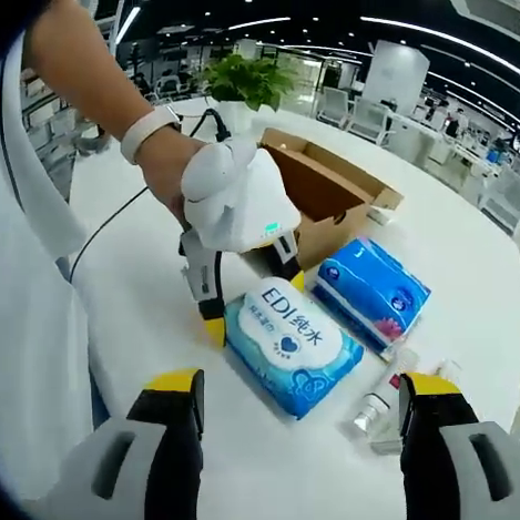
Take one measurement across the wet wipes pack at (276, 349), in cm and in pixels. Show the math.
Real size: about 9.0 cm
Edge pixels: (253, 373), (319, 307)
Apparent size = sqrt((319 - 253)^2 + (373 - 307)^2) = 93 px
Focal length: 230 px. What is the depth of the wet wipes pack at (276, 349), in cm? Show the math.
Depth = focal length * real size / apparent size = 230 * 9.0 / 93 = 22.3 cm
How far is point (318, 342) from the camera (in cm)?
20.8
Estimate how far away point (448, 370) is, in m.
0.197
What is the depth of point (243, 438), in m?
0.186
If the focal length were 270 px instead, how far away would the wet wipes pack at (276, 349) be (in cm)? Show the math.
Depth = focal length * real size / apparent size = 270 * 9.0 / 93 = 26.1 cm
